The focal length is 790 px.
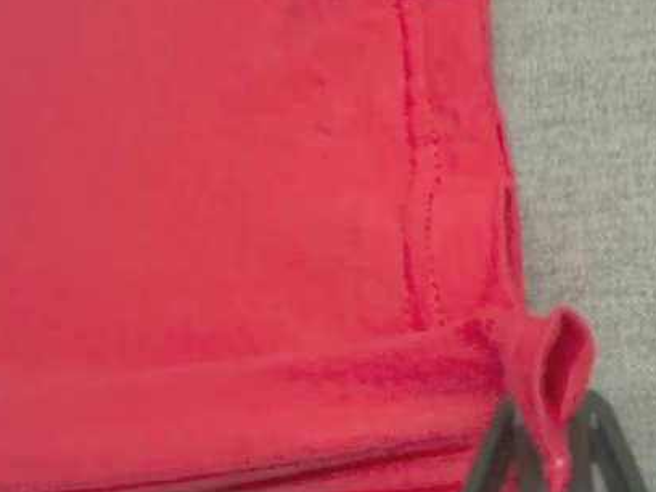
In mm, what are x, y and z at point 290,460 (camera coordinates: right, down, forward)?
(-6, 33, 124)

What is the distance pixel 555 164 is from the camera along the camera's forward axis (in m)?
0.137

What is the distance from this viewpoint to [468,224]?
13.3 cm

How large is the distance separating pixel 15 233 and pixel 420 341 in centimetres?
9.3

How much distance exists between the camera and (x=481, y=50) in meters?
0.152

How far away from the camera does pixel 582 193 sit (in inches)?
5.18

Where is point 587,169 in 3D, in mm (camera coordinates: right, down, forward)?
(45, -14, 133)

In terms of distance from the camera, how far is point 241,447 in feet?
0.421

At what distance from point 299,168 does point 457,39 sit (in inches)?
1.54

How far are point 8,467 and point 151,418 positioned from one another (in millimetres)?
26

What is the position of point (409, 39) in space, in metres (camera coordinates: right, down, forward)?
(0.016, -0.040, 0.161)

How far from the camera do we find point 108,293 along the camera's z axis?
0.159 m

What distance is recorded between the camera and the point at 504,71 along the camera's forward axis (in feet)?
0.497

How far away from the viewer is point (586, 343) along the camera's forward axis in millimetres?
105

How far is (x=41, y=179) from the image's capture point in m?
0.180
